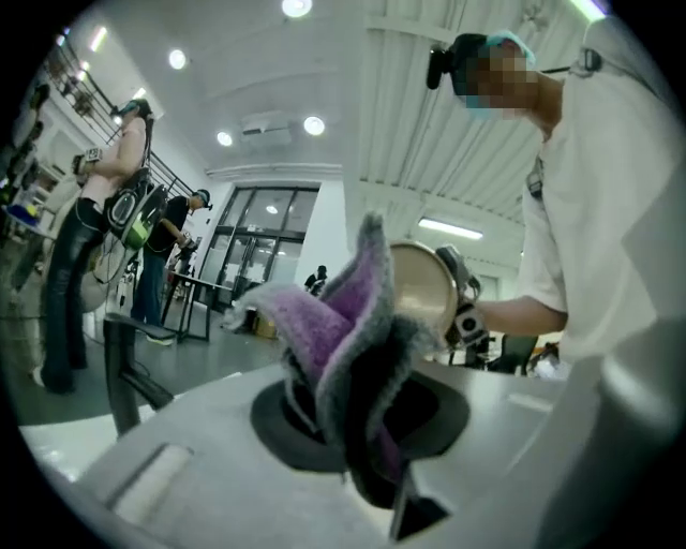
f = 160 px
Q: Find how much deeper the point at x=263, y=212 is than the point at x=345, y=201 in this image.
1) 1.34 m
2) 2.41 m
A: 2)
Q: What's the depth to the point at x=332, y=183?
1) 4.64 m
2) 2.01 m
3) 1.32 m
4) 3.05 m
A: 1)
Q: How far into the scene is the point at x=204, y=271, counting from the camera?
1) 7.46 m
2) 4.16 m
A: 2)
Q: Can you tell how far the point at x=238, y=279 is from the camera?
1) 4.08 m
2) 2.59 m
3) 6.43 m
A: 1)
Q: What's the depth of the point at x=422, y=237 in this frame?
1) 1.69 m
2) 0.38 m
3) 0.80 m
4) 3.57 m
A: 4)
